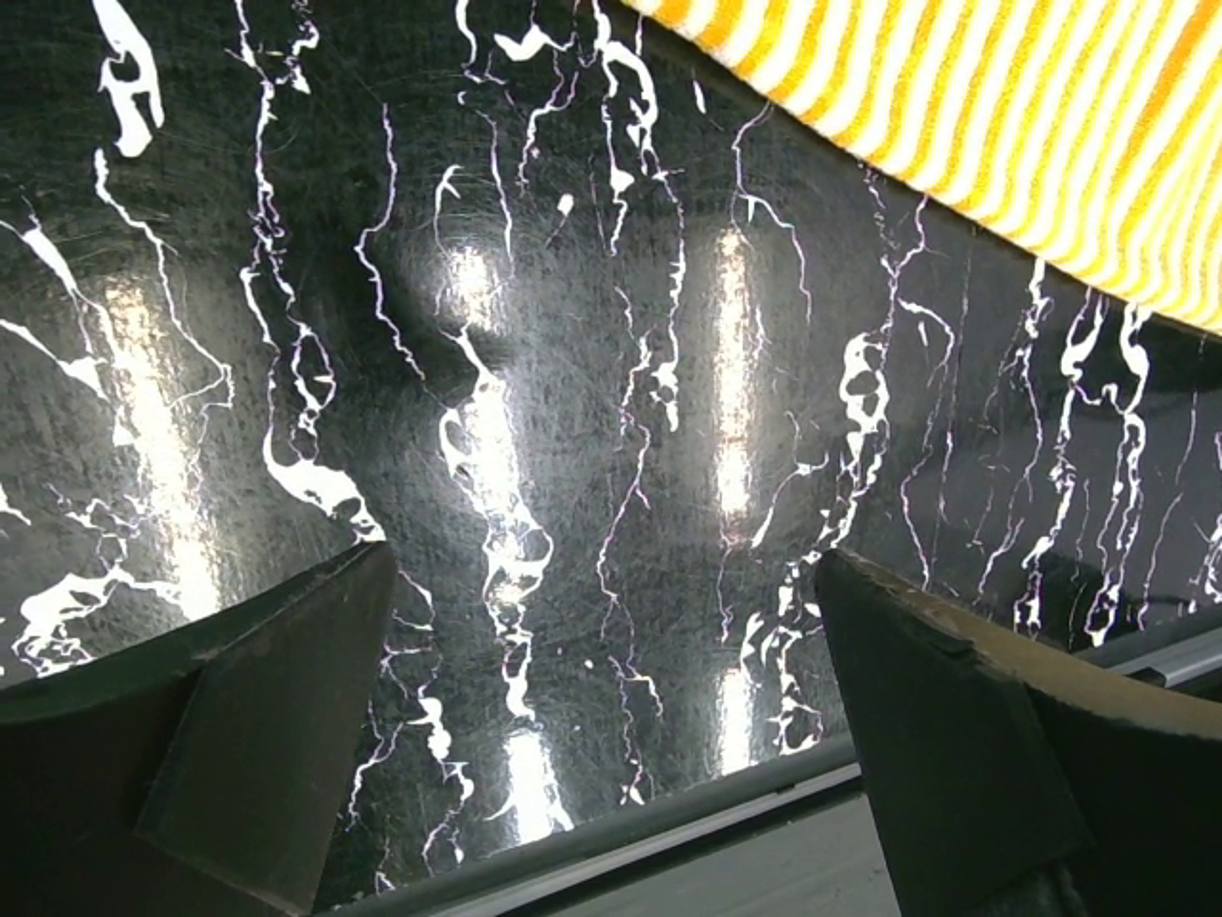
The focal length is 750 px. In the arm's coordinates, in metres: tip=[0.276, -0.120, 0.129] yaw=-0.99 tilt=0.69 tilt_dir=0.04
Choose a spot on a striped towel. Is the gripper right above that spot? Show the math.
Striped towel: pixel (1054, 119)
Where the gripper would land: (471, 428)
Error right in the picture ~ 0.239 m
Error up in the picture ~ 0.112 m
Picture right, in the arm's axes = (cos(yaw), sin(yaw)) = (cos(-0.99), sin(-0.99)) = (0.549, -0.836)
Picture up, in the arm's axes = (-sin(yaw), cos(yaw)) = (0.836, 0.549)
Move = error right * picture right + error up * picture up = 0.239 * (0.549, -0.836) + 0.112 * (0.836, 0.549) = (0.225, -0.138) m
Goal = tip + move = (0.276, -0.120) + (0.225, -0.138) = (0.501, -0.258) m
Length of the move = sqrt(0.225**2 + (-0.138)**2) = 0.264 m
Lined up (within 0.02 m)? 0.264 >= 0.02, so no
